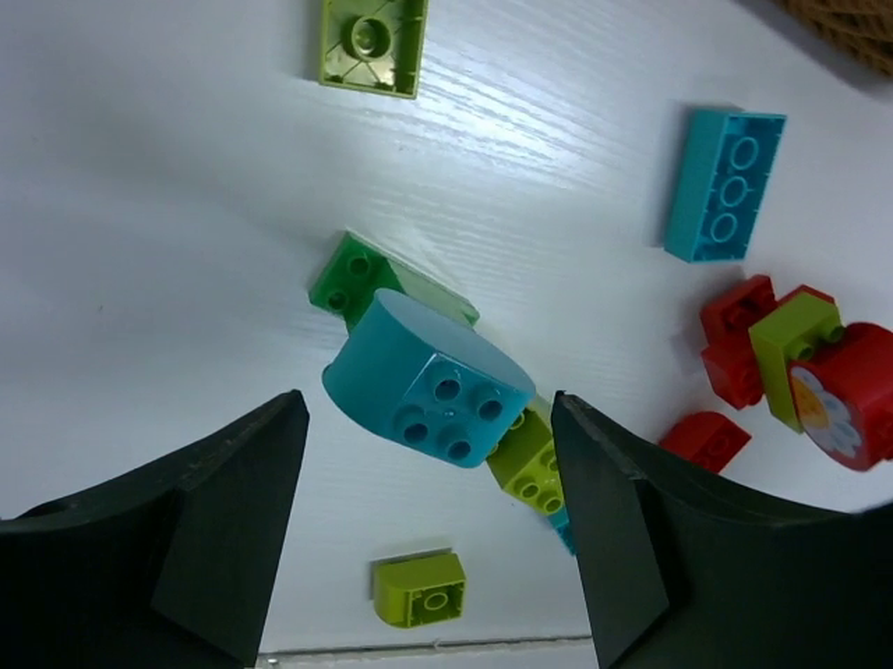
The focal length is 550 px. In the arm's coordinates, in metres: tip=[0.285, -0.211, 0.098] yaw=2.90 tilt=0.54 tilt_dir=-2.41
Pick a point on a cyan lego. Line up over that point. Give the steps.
Cyan lego: pixel (413, 377)
Spot straight below the gripper: (426, 403)
Offset right in the picture ≈ -0.004 m
Offset up in the picture ≈ 0.010 m
Picture right, in the arm's axes = (cos(yaw), sin(yaw)) = (cos(2.90), sin(2.90)) = (-0.971, 0.239)
Picture up, in the arm's axes = (-sin(yaw), cos(yaw)) = (-0.239, -0.971)
Move = offset right × picture right + offset up × picture up = -0.004 × (-0.971, 0.239) + 0.010 × (-0.239, -0.971) = (0.001, -0.011) m
New position = tip + move = (0.285, -0.211) + (0.001, -0.011) = (0.286, -0.222) m
Length of the move = √(0.001² + (-0.011)²) = 0.011 m
Lined up before the move (within 0.02 m)? 0.011 < 0.02, so yes
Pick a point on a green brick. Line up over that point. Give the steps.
Green brick: pixel (416, 591)
Spot straight below the gripper: (426, 403)
Offset right in the picture ≈ 0.015 m
Offset up in the picture ≈ -0.170 m
Picture right, in the arm's axes = (cos(yaw), sin(yaw)) = (cos(2.90), sin(2.90)) = (-0.971, 0.239)
Picture up, in the arm's axes = (-sin(yaw), cos(yaw)) = (-0.239, -0.971)
Move = offset right × picture right + offset up × picture up = 0.015 × (-0.971, 0.239) + (-0.170) × (-0.239, -0.971) = (0.026, 0.169) m
New position = tip + move = (0.285, -0.211) + (0.026, 0.169) = (0.311, -0.042) m
Length of the move = √(0.026² + 0.169²) = 0.171 m
Lined up before the move (within 0.02 m)? 0.171 ≥ 0.02, so no
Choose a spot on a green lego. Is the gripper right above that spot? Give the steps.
Green lego: pixel (373, 38)
Spot straight below the gripper: (426, 403)
Offset right in the picture ≈ 0.006 m (measured in the arm's xy plane; from this camera angle, the point appears left of the landing spot)
Offset up in the picture ≈ 0.093 m
Picture right, in the arm's axes = (cos(yaw), sin(yaw)) = (cos(2.90), sin(2.90)) = (-0.971, 0.239)
Picture up, in the arm's axes = (-sin(yaw), cos(yaw)) = (-0.239, -0.971)
Move = offset right × picture right + offset up × picture up = 0.006 × (-0.971, 0.239) + 0.093 × (-0.239, -0.971) = (-0.028, -0.089) m
New position = tip + move = (0.285, -0.211) + (-0.028, -0.089) = (0.257, -0.300) m
Length of the move = √((-0.028)² + (-0.089)²) = 0.093 m
Lined up (within 0.02 m)? 0.093 ≥ 0.02, so no
